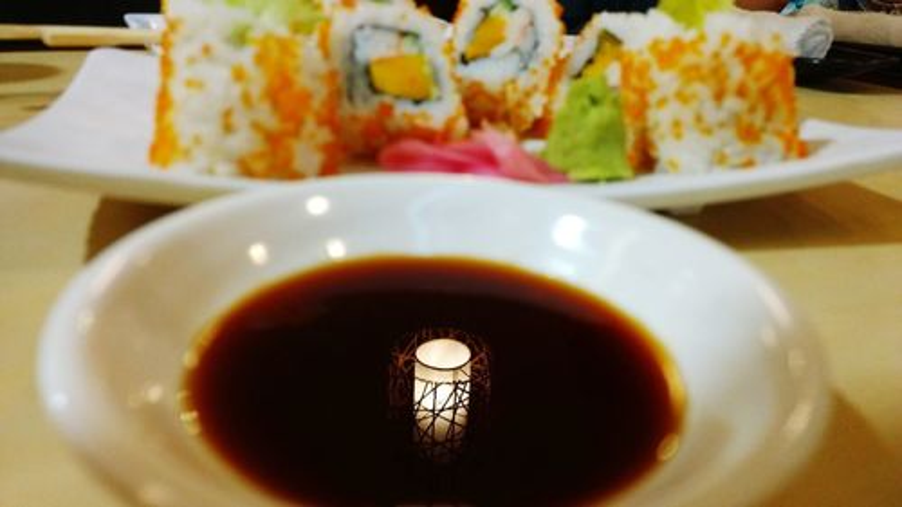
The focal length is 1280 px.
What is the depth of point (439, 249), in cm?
23.0
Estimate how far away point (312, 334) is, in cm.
21.7
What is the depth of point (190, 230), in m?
0.20
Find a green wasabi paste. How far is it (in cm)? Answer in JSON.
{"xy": [589, 134], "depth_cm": 29.5}
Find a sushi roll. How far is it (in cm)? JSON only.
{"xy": [706, 94], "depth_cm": 30.8}
